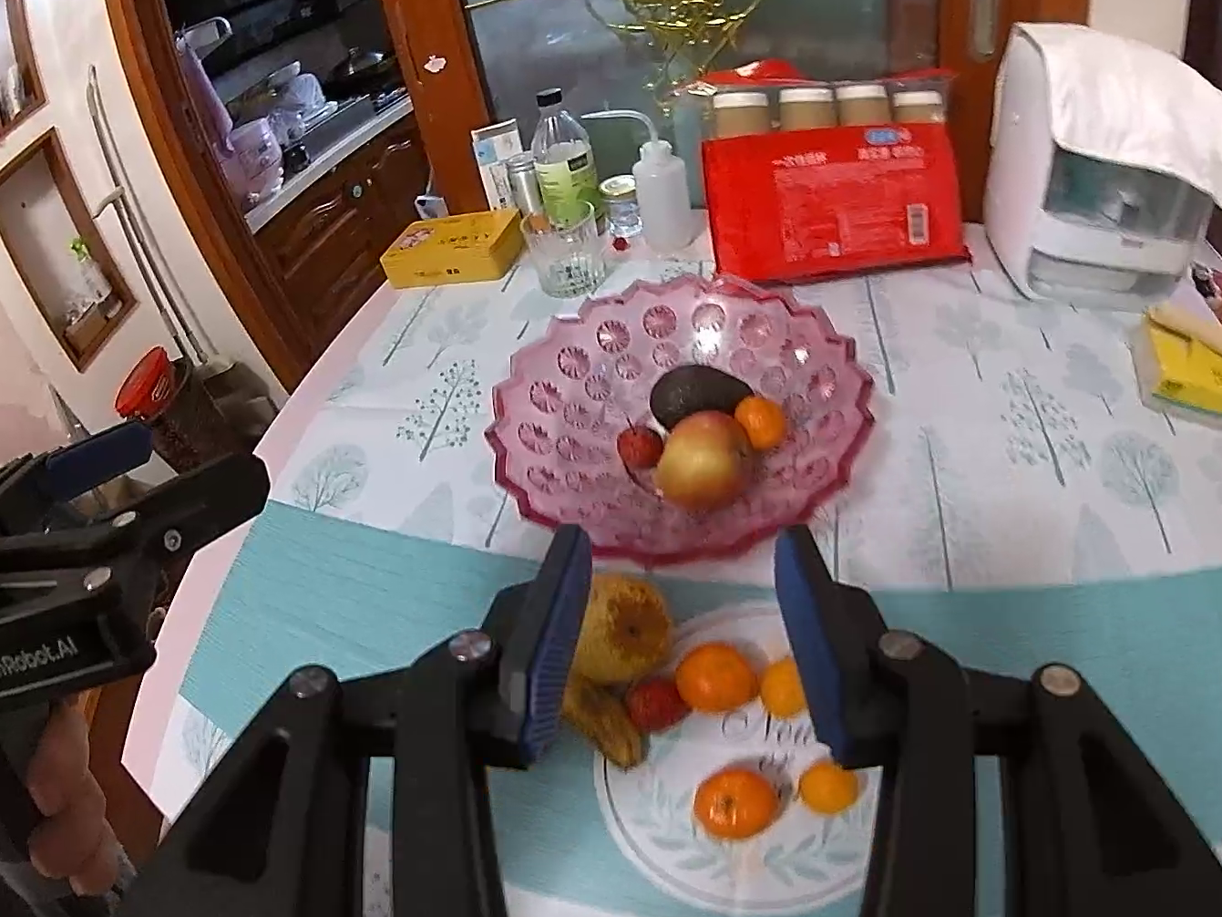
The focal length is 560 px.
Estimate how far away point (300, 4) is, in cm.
139.2
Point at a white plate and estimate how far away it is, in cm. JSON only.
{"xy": [681, 842], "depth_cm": 24.0}
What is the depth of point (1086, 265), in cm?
47.3
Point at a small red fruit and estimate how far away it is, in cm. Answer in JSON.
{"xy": [640, 446], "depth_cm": 41.6}
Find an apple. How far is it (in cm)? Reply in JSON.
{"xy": [703, 464], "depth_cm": 35.4}
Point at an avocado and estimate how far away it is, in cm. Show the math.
Position in the image: (694, 391)
Edge pixels: (649, 404), (743, 381)
Size in the image = √((743 - 649)² + (404 - 381)²) = 97 px
Physical size ≈ 7.4 cm
Depth = focal length × physical size / size in the image = 560 × 7.4 / 97 = 42.7 cm
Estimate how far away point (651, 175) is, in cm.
59.5
